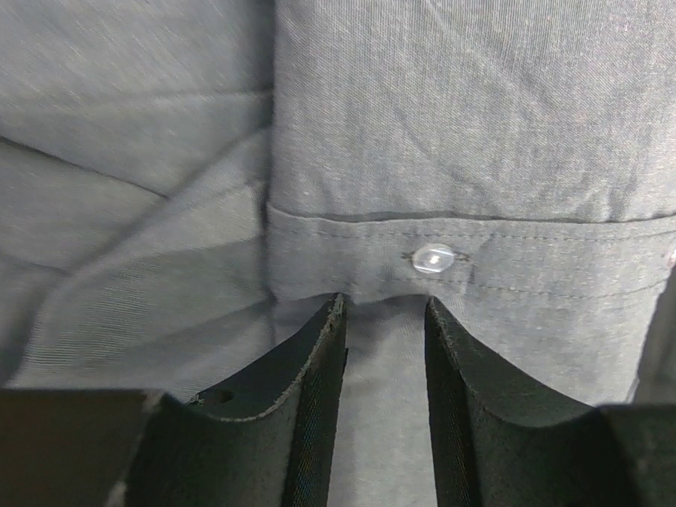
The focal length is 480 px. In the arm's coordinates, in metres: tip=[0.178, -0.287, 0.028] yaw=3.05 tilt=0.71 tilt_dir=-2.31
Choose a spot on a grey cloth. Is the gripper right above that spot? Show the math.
Grey cloth: at (145, 224)
Spot straight below the gripper: (380, 305)
Error right in the image ≈ -0.063 m
Error up in the image ≈ 0.030 m
Image right, in the arm's axes = (cos(yaw), sin(yaw)) = (cos(3.05), sin(3.05)) = (-0.996, 0.091)
Image up, in the arm's axes = (-sin(yaw), cos(yaw)) = (-0.091, -0.996)
Move = error right × image right + error up × image up = -0.063 × (-0.996, 0.091) + 0.030 × (-0.091, -0.996) = (0.060, -0.036) m
Target = tip + move = (0.178, -0.287) + (0.060, -0.036) = (0.238, -0.323) m
Distance to move = √(0.060² + (-0.036)²) = 0.070 m
Lined up (within 0.02 m)? 0.070 ≥ 0.02, so no
